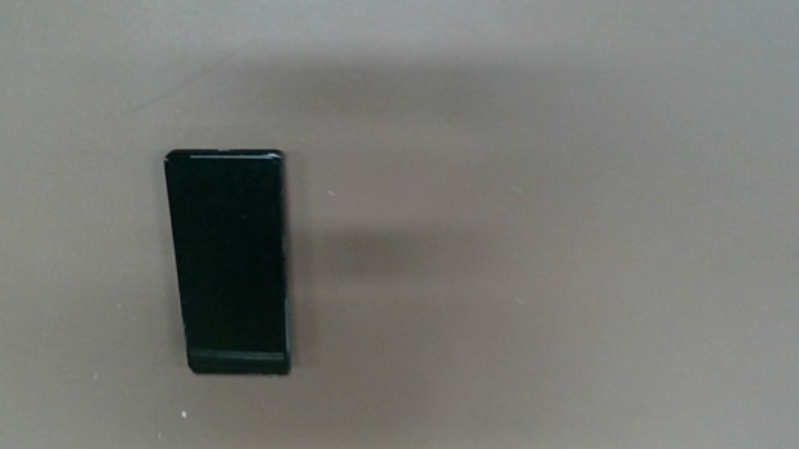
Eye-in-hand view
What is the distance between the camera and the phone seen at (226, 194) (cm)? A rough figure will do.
36 cm.
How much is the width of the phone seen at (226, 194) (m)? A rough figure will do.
0.07 m.
